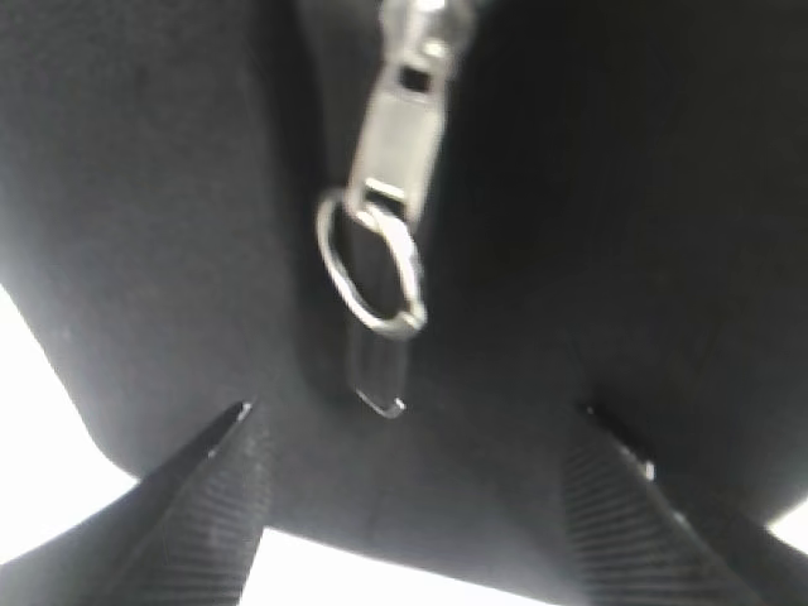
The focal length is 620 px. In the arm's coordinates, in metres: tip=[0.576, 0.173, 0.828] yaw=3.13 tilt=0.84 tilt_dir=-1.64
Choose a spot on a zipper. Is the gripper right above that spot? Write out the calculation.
Zipper: pixel (392, 215)
Going straight down, the gripper lands at: (413, 468)
Gap right in the image: about -0.007 m
Gap up in the image: about 0.030 m
Image right, in the arm's axes = (cos(yaw), sin(yaw)) = (cos(3.13), sin(3.13)) = (-1.000, 0.012)
Image up, in the arm's axes = (-sin(yaw), cos(yaw)) = (-0.012, -1.000)
Move = gap right * image right + gap up * image up = -0.007 * (-1.000, 0.012) + 0.030 * (-0.012, -1.000) = (0.007, -0.030) m
Goal = tip + move = (0.576, 0.173) + (0.007, -0.030) = (0.583, 0.143) m
Distance to move = sqrt(0.007^2 + (-0.030)^2) = 0.031 m
Lined up (within 0.02 m)? 0.031 >= 0.02, so no
